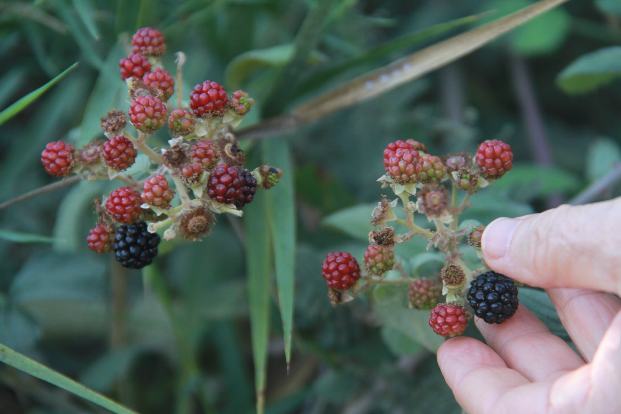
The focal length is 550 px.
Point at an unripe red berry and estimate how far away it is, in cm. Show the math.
Position in the image: (402, 161)
Endpoints: (391, 142), (415, 182)
Size in the image = √((415 - 391)² + (182 - 142)²) = 47 px
True size ≈ 1.3 cm
Depth = focal length × true size / size in the image = 550 × 1.3 / 47 = 15.2 cm
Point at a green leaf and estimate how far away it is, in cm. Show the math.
Position in the image: (282, 231)
Endpoints: (279, 138), (288, 362)
Size in the image = √((288 - 279)² + (362 - 138)²) = 224 px
True size ≈ 8.9 cm
Depth = focal length × true size / size in the image = 550 × 8.9 / 224 = 21.9 cm
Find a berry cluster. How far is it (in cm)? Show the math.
Position in the image: (175, 167)
Endpoints: (125, 266), (184, 57)
Size in the image = √((184 - 125)² + (266 - 57)²) = 217 px
True size ≈ 6.6 cm
Depth = focal length × true size / size in the image = 550 × 6.6 / 217 = 16.7 cm
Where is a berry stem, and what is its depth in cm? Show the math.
Position in the image: (180, 77)
Endpoints: (179, 108), (181, 51)
Size in the image = √((181 - 179)² + (108 - 51)²) = 57 px
True size ≈ 1.9 cm
Depth = focal length × true size / size in the image = 550 × 1.9 / 57 = 18.3 cm
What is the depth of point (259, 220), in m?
0.238
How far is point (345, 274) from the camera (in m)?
0.169
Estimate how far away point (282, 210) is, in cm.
22.1
